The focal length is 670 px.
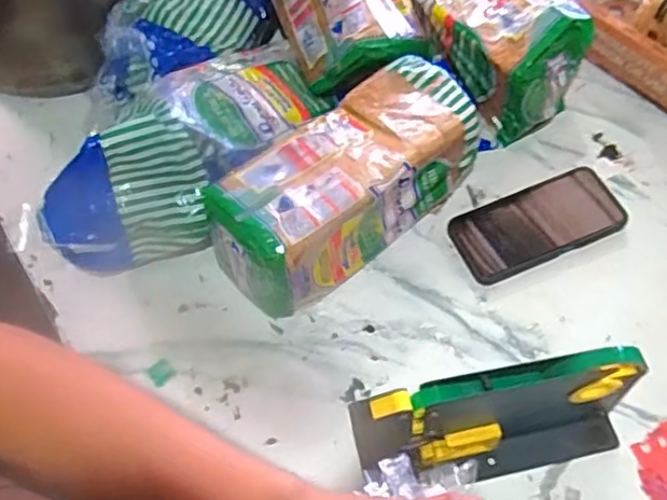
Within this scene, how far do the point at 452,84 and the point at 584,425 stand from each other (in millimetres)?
336

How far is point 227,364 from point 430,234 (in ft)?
0.78

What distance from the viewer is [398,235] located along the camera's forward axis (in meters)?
0.67

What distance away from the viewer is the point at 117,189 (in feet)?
2.04

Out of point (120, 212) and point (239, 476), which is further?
point (120, 212)

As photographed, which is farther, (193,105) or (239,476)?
(193,105)

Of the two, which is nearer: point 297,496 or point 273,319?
point 297,496

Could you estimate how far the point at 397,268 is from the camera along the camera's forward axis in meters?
0.67

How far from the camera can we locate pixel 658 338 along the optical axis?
60.6 centimetres

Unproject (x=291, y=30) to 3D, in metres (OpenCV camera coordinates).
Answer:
(-0.046, -0.240, 0.733)

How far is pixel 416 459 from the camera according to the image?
0.52m

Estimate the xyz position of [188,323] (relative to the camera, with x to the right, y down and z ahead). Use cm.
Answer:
(-14.2, 7.2, 65.6)

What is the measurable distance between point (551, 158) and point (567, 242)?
10.8 centimetres

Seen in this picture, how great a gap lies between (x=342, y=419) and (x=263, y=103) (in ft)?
1.05

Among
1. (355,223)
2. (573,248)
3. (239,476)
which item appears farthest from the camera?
(573,248)

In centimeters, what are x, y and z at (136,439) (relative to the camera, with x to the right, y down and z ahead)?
(-10.6, 10.1, 36.0)

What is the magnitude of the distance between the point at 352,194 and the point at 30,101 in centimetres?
48.1

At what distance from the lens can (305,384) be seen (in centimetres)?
61.3

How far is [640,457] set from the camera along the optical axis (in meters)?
0.56

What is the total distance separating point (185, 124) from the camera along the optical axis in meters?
0.62

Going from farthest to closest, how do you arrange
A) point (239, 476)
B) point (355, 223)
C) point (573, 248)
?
1. point (573, 248)
2. point (355, 223)
3. point (239, 476)

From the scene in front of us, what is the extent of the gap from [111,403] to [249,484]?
0.287 ft

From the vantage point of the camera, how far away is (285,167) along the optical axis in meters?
0.62
